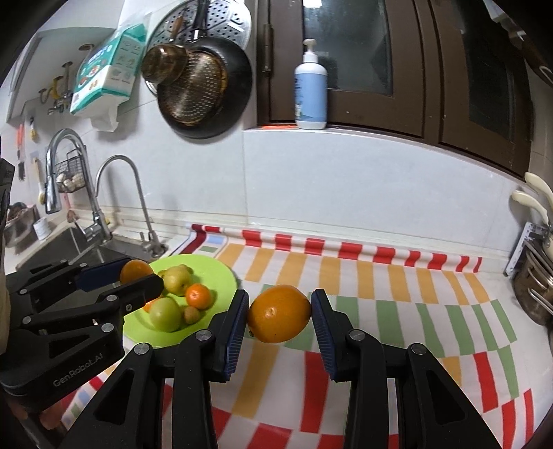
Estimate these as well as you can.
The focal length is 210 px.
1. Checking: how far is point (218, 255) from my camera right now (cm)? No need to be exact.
45 centimetres
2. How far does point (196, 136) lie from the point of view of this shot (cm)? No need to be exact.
38 centimetres
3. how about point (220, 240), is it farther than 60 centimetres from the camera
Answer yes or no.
No
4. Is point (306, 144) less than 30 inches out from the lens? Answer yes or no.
Yes
